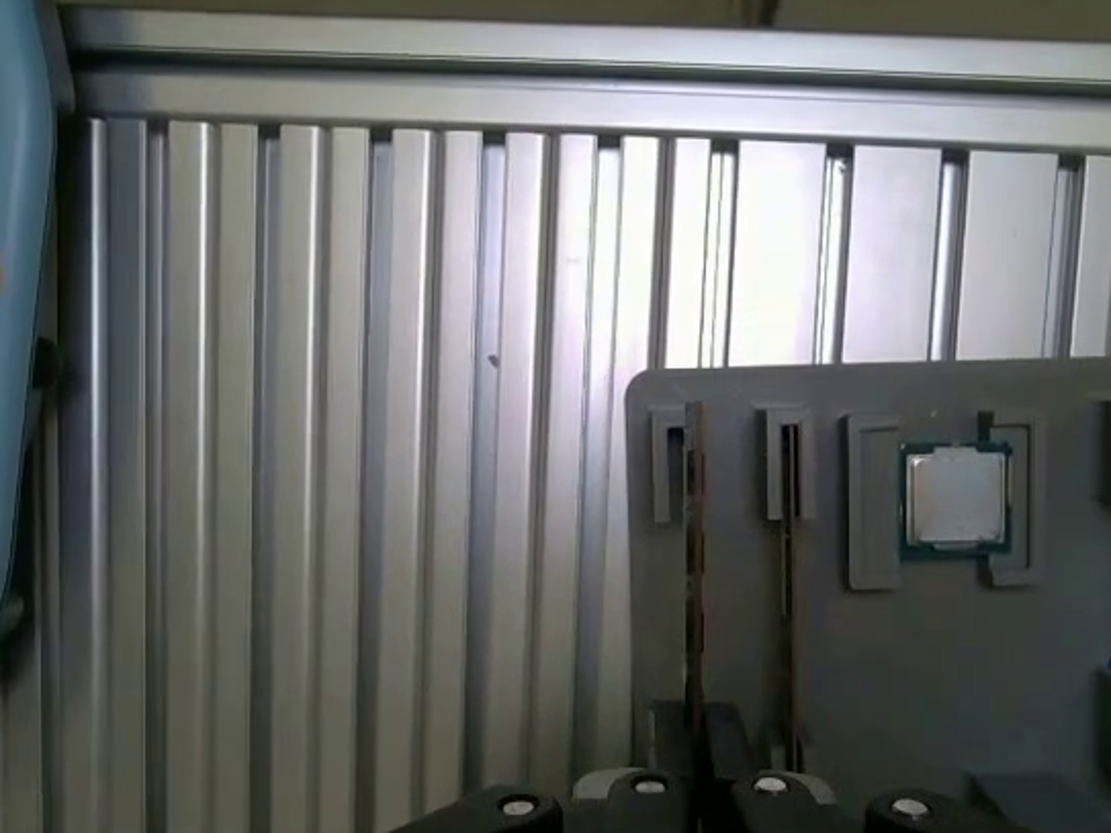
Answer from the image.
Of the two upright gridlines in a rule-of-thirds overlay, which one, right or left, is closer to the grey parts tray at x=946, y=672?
right

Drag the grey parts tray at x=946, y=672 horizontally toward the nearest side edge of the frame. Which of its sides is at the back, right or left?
left

